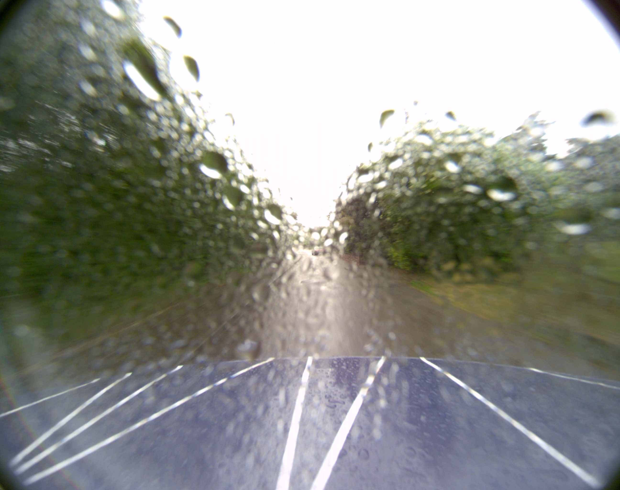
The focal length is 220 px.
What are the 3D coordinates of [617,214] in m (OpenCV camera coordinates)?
(16.62, -1.77, 11.83)

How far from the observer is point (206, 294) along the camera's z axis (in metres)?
6.93

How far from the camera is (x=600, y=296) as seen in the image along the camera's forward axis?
424cm

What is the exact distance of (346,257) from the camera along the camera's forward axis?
21879 mm

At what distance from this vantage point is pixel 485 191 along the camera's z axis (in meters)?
6.19

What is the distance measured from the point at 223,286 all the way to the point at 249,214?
3.67 m

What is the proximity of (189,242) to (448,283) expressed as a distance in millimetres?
8487

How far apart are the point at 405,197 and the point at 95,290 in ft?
27.0

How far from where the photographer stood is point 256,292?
7.62 metres

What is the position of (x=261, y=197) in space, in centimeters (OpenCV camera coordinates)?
(-457, -457, 2014)

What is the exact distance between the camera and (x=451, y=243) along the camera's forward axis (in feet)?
23.1

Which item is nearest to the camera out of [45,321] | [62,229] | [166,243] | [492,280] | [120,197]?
[45,321]

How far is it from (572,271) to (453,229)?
3.49m

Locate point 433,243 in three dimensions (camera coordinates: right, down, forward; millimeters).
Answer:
(4384, -148, 7787)

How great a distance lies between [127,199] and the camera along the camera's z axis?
255 inches

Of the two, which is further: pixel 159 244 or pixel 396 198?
pixel 396 198

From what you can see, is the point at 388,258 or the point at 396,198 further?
the point at 388,258

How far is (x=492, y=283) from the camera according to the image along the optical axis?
21.4 feet

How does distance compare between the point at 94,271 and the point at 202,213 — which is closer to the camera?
the point at 94,271

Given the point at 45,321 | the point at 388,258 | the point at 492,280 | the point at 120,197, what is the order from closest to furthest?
the point at 45,321 → the point at 120,197 → the point at 492,280 → the point at 388,258

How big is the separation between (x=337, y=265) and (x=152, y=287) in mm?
14390

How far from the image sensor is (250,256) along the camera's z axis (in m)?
12.7

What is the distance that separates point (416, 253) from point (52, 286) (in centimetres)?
982
